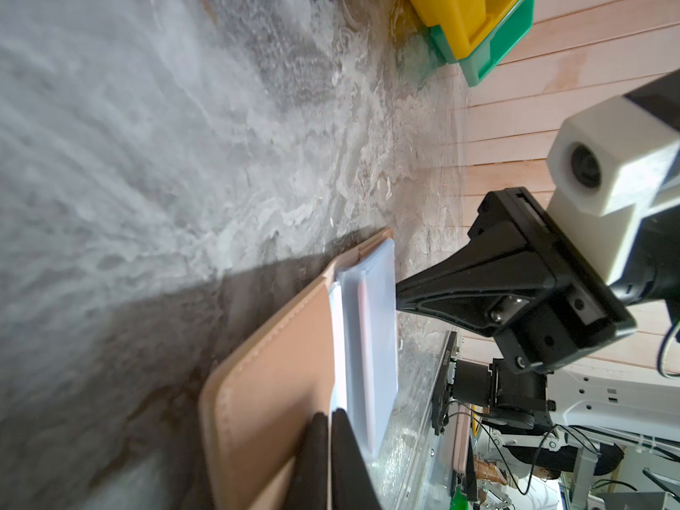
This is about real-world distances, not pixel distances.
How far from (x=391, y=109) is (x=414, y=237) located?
106mm

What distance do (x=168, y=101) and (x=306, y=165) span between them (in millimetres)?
52

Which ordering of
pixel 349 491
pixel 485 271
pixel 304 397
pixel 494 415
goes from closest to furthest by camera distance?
pixel 349 491, pixel 304 397, pixel 485 271, pixel 494 415

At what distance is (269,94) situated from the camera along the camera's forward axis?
87 millimetres

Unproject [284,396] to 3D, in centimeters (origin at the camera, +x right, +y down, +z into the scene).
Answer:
(-1.5, 3.7, 7.8)

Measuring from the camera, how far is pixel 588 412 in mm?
376

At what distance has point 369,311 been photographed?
0.410 feet

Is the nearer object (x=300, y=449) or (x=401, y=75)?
(x=300, y=449)

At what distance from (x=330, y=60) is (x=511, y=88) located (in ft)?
2.235

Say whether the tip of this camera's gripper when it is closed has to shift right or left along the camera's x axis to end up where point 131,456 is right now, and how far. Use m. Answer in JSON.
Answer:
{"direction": "left", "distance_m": 0.039}

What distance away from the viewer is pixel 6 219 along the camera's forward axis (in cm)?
4.0

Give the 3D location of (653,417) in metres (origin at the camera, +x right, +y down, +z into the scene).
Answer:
(0.372, 0.180, 0.349)

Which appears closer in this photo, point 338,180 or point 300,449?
point 300,449

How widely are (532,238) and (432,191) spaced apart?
0.496 ft

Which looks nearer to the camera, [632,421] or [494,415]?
[632,421]

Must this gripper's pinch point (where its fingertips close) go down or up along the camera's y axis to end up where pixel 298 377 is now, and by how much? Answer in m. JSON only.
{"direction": "up", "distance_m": 0.019}

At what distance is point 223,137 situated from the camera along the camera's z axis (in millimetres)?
73

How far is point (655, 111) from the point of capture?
0.107 metres

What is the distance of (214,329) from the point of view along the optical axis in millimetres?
74

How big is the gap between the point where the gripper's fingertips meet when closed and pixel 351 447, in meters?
0.021

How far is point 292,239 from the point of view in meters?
0.100

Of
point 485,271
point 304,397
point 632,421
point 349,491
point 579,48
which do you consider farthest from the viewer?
point 579,48

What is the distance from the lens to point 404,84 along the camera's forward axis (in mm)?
205

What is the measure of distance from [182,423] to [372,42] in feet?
0.566

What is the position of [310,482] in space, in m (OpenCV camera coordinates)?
(-0.007, 0.048, 0.063)

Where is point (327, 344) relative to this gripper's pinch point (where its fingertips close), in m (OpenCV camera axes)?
(0.000, -0.022, 0.014)

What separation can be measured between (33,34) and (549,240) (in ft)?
0.701
